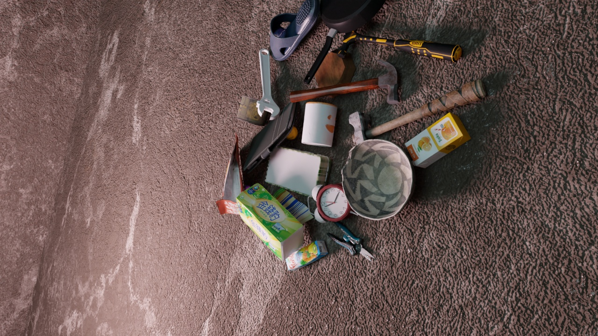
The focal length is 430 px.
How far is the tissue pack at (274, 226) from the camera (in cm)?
114.7
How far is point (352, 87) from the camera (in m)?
1.060
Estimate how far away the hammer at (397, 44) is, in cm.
99.8
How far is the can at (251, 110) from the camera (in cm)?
130.4
